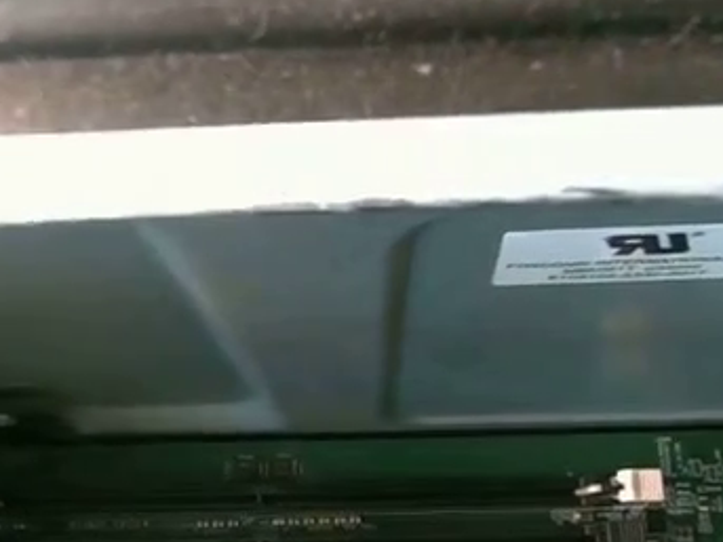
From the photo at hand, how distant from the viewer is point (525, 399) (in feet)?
0.51

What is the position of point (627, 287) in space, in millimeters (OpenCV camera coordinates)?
(31, 2, 99)

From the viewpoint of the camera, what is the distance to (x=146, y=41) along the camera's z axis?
0.05 metres

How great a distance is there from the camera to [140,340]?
0.12 m

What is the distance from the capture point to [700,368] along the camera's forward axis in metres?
0.14

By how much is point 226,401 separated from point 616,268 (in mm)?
88

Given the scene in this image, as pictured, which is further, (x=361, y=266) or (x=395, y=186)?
(x=361, y=266)

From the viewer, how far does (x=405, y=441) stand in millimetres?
182

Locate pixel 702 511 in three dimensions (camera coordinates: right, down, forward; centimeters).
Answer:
(7.5, 5.3, 18.2)

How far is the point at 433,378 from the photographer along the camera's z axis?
0.464 ft

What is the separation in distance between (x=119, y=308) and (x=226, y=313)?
0.01m

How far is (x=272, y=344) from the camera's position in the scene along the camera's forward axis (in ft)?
0.40

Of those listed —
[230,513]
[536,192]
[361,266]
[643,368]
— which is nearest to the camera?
[536,192]

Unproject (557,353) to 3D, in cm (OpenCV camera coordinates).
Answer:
(3.0, 1.3, 12.7)

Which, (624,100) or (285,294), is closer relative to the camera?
(624,100)

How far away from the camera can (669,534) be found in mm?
181

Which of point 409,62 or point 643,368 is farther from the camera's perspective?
point 643,368

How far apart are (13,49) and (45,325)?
7.4 cm

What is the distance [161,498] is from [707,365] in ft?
0.39

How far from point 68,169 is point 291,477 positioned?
0.15 meters

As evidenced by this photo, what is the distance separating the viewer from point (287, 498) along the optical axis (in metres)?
0.18

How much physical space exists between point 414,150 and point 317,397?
0.11m

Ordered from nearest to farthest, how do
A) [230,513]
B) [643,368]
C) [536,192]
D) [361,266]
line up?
1. [536,192]
2. [361,266]
3. [643,368]
4. [230,513]
